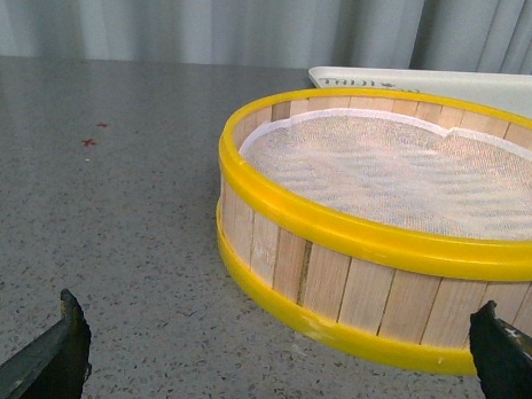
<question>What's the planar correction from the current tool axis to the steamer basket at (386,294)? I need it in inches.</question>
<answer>2.1 inches right, then 1.8 inches down.</answer>
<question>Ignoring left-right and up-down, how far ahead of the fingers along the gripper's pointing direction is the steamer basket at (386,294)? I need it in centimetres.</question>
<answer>About 7.1 centimetres.</answer>
